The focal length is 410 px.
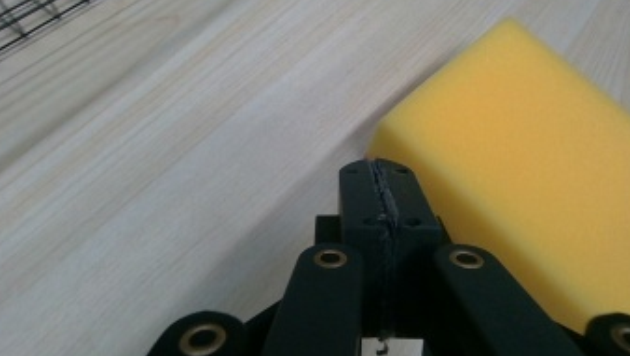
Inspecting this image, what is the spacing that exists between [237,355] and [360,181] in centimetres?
5.0

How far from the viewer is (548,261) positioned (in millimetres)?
105

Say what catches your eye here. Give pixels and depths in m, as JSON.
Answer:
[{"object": "sponge", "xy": [560, 187], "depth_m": 0.113}]

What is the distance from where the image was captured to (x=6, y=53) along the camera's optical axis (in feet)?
0.482

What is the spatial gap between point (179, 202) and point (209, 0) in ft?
0.287

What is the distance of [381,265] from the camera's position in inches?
3.05

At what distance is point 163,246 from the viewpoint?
0.414ft

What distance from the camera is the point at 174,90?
0.148 meters

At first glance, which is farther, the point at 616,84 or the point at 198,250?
the point at 616,84

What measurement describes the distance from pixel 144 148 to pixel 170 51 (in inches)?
1.63

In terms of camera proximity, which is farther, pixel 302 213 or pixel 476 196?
pixel 302 213

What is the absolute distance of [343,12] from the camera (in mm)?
172

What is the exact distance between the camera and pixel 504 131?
0.390 ft

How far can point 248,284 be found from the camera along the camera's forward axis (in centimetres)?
12.5

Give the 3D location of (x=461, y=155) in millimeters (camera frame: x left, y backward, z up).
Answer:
(-42, -114, 6)

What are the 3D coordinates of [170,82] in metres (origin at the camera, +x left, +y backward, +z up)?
(0.052, -0.149, 0.035)

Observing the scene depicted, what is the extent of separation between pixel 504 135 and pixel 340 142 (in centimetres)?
5.5

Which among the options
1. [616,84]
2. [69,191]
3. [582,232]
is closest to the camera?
[582,232]
